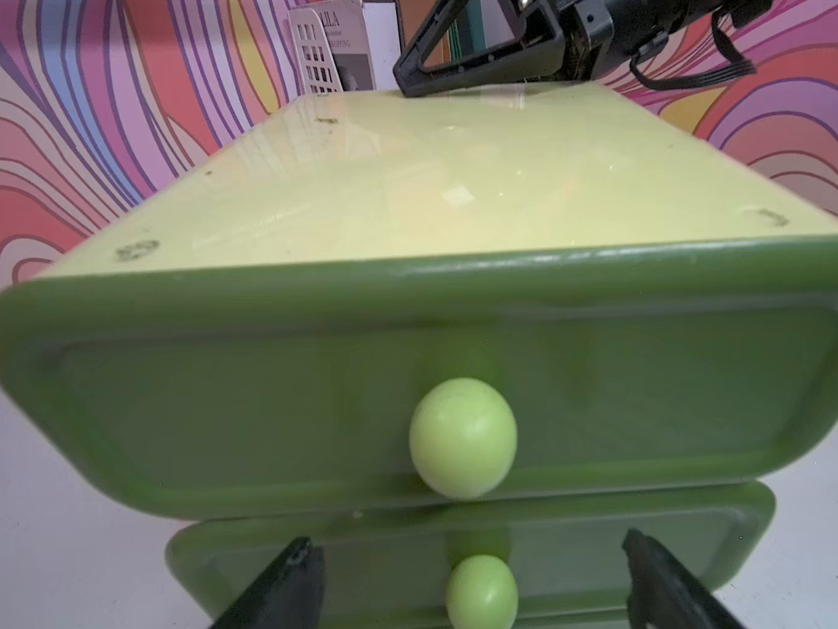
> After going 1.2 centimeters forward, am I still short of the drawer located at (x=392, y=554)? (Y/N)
Y.
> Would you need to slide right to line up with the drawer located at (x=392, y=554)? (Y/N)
N.
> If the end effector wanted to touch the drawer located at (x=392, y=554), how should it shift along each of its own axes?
Left 2.4 centimeters, down 3.0 centimeters and forward 2.3 centimeters.
